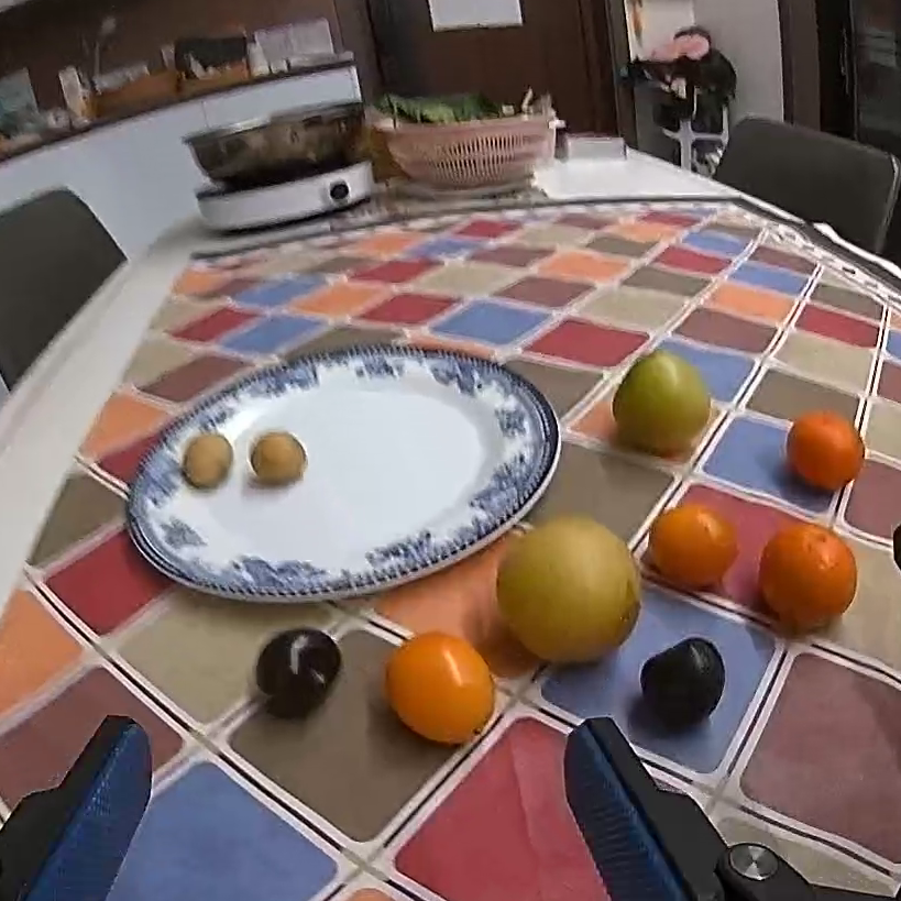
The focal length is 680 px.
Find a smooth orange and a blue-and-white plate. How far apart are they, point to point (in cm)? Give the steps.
Smooth orange: at (435, 679), depth: about 20.0 cm
Blue-and-white plate: at (429, 451), depth: about 33.6 cm
Offset across the image: about 9.0 cm
Depth offset = 33.6 - 20.0 = 13.6 cm
Distance = sqrt(offset across the image^2 + depth offset^2) = sqrt(9.0^2 + 13.6^2) = 16.3 cm
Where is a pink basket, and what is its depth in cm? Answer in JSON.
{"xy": [465, 153], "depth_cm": 73.0}
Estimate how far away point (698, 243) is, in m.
0.56
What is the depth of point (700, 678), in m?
0.19
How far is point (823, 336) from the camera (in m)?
0.39
